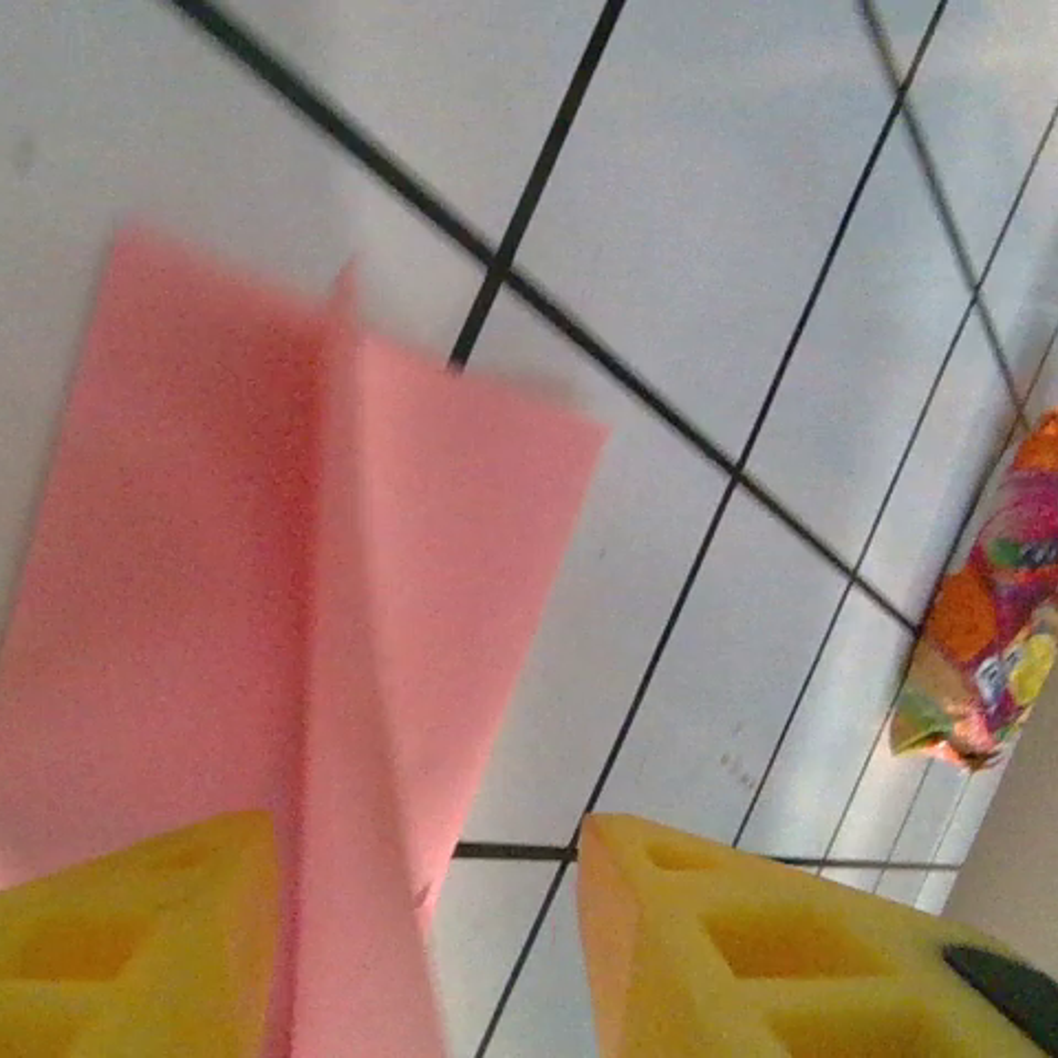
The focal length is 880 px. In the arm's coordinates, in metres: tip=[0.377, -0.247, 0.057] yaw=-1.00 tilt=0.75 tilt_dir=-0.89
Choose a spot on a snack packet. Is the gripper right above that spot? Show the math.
Snack packet: at (999, 611)
Going straight down, the gripper lands at: (205, 686)
Error right in the picture: about 0.311 m
Error up in the picture: about -0.084 m (as if seen from straight overhead; perspective puts the point's pixel above the landing spot)
Picture right, in the arm's axes = (cos(yaw), sin(yaw)) = (cos(-1.00), sin(-1.00)) = (0.540, -0.841)
Picture up, in the arm's axes = (-sin(yaw), cos(yaw)) = (0.841, 0.540)
Move = error right * picture right + error up * picture up = 0.311 * (0.540, -0.841) + (-0.084) * (0.841, 0.540) = (0.097, -0.307) m
Goal = tip + move = (0.377, -0.247) + (0.097, -0.307) = (0.474, -0.554) m
Distance to move = sqrt(0.097^2 + (-0.307)^2) = 0.322 m
Lined up (within 0.02 m)? 0.322 >= 0.02, so no
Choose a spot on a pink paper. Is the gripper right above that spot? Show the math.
Pink paper: at (305, 530)
Going straight down, the gripper lands at: (205, 686)
Error right in the picture: about 0.018 m
Error up in the picture: about 0.019 m
Picture right, in the arm's axes = (cos(yaw), sin(yaw)) = (cos(-1.00), sin(-1.00)) = (0.540, -0.841)
Picture up, in the arm's axes = (-sin(yaw), cos(yaw)) = (0.841, 0.540)
Move = error right * picture right + error up * picture up = 0.018 * (0.540, -0.841) + 0.019 * (0.841, 0.540) = (0.026, -0.005) m
Goal = tip + move = (0.377, -0.247) + (0.026, -0.005) = (0.403, -0.252) m
Distance to move = sqrt(0.026^2 + (-0.005)^2) = 0.026 m
Lined up (within 0.02 m)? 0.026 >= 0.02, so no
